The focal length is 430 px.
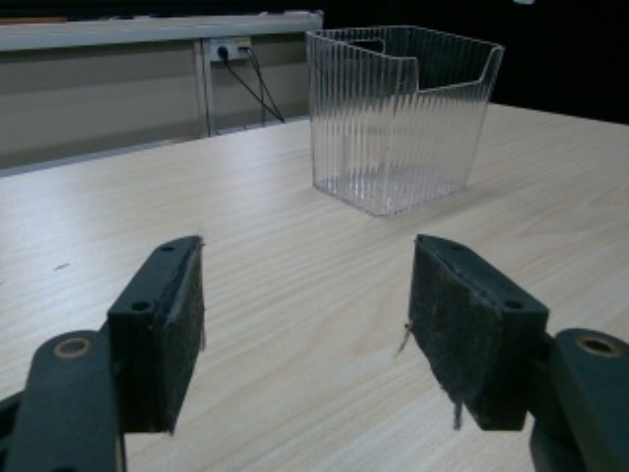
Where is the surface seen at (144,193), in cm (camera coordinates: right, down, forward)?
(-13.8, -3.4, 33.5)

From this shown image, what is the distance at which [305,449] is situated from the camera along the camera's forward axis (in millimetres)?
145

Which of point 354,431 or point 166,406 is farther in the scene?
point 354,431

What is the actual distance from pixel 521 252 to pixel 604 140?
308 mm

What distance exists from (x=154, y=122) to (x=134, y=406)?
1.616m

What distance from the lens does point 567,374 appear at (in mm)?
64

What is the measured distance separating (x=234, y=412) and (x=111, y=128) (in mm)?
1516

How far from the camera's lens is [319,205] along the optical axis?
322mm

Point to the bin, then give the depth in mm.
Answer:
[398,118], 266 mm

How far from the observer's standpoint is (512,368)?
7.4cm

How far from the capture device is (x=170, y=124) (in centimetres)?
155.8

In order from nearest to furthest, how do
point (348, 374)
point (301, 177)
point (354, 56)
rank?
point (348, 374) < point (354, 56) < point (301, 177)

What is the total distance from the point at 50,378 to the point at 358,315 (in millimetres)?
165

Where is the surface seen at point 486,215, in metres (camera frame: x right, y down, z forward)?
(0.121, -0.015, 0.315)

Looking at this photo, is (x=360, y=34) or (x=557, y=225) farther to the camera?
(x=360, y=34)

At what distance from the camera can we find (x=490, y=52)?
1.017 ft

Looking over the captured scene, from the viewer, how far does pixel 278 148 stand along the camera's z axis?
1.465 ft

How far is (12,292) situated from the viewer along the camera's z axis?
0.701 feet
